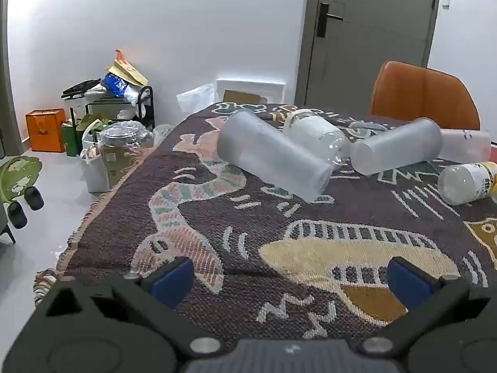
Would you mind estimating how wide the frosted cup at (249,143) is? Answer: Around 6.6 centimeters
If you measured the frosted cup at (249,143) with a tape, what would you get along its longest side? Answer: Around 16.0 centimeters
Is the patterned cloth nearer to the camera than the frosted cup at (249,143), or the other way round? Answer: The patterned cloth
How far does the patterned cloth at (282,266) sit from the frosted cup at (249,143)? Answer: Around 17.9 centimeters
